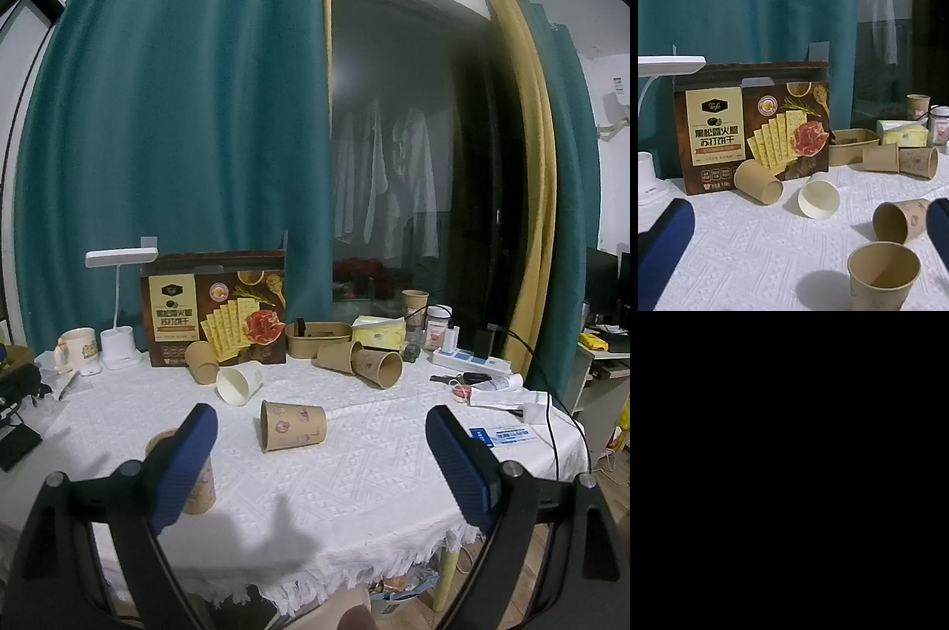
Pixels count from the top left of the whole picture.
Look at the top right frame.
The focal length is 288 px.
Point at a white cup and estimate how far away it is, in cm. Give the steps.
Pixel: (820, 201)
Edge pixels: (803, 185), (834, 214)
Span in pixels = √((834 − 803)² + (214 − 185)²) = 42 px
Real span ≈ 7.3 cm
Depth = focal length × real span / span in pixels = 288 × 7.3 / 42 = 50.1 cm
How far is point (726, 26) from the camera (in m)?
0.61
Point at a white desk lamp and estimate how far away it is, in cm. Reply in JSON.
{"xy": [640, 170], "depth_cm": 50.2}
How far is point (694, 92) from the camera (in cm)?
50.5
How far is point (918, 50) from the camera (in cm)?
138.8
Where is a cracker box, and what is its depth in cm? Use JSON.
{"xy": [759, 128], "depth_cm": 57.3}
